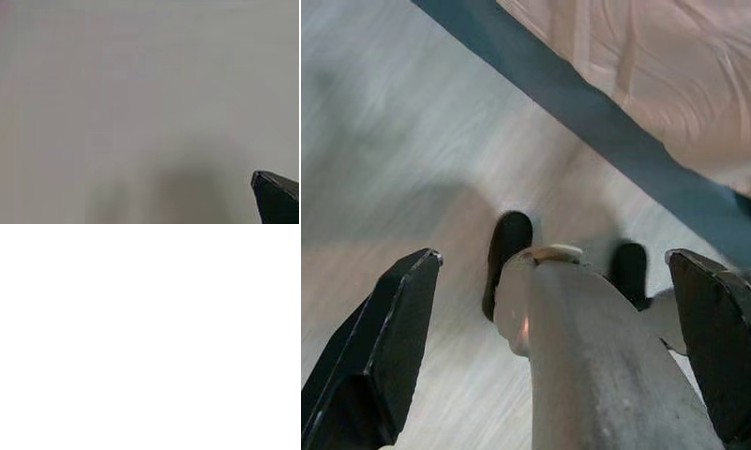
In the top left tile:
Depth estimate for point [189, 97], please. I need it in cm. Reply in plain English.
It's roughly 38.6 centimetres from the lens.
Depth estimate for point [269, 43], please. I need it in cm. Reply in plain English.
It's roughly 39.1 centimetres from the lens.
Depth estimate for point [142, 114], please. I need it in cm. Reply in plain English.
It's roughly 39.3 centimetres from the lens.
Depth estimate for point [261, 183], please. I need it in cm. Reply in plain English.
It's roughly 11.6 centimetres from the lens.
